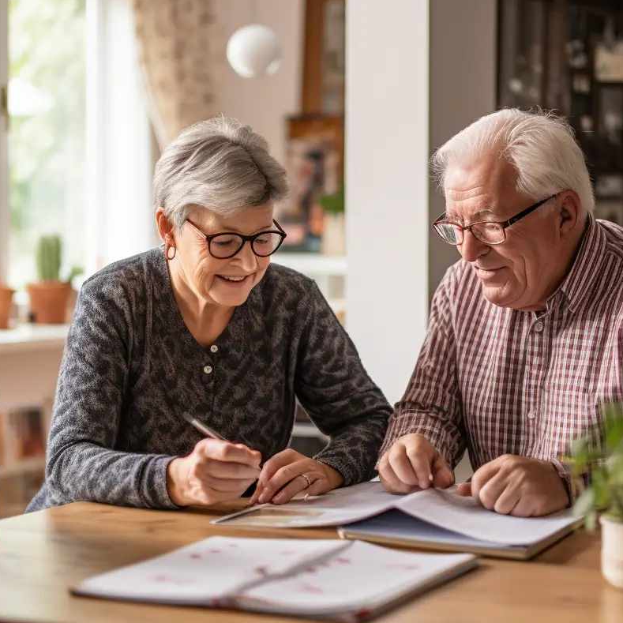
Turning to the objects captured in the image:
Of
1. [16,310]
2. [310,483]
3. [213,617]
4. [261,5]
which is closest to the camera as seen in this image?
[213,617]

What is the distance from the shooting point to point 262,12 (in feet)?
20.7

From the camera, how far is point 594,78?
5.79 m

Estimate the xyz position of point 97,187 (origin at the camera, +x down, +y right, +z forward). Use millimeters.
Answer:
(-586, -1011, 5895)

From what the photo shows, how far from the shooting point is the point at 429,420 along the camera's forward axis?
81.1 inches

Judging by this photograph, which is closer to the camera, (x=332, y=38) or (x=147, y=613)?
(x=147, y=613)

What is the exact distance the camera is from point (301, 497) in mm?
1811

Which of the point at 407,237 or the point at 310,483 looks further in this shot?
the point at 407,237

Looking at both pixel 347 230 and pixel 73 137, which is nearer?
pixel 347 230

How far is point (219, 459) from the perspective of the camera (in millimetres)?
1653

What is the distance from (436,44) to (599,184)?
2.98 m

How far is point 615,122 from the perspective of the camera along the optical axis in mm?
5855

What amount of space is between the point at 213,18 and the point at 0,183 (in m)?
1.37

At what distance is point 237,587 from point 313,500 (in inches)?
21.1

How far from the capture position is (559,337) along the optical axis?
2025 mm

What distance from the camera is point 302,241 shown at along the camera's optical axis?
6175mm

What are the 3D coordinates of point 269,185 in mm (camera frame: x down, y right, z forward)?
(-207, -69, 2055)

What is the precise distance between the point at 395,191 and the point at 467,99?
0.31 metres

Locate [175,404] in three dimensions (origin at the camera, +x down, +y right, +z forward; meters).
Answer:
(0.15, -0.22, 2.03)

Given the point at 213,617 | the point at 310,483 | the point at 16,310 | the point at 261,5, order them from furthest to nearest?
1. the point at 261,5
2. the point at 16,310
3. the point at 310,483
4. the point at 213,617

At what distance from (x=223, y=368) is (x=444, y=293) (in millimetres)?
423

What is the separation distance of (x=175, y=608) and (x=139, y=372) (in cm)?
82

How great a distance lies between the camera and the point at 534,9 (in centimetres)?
567
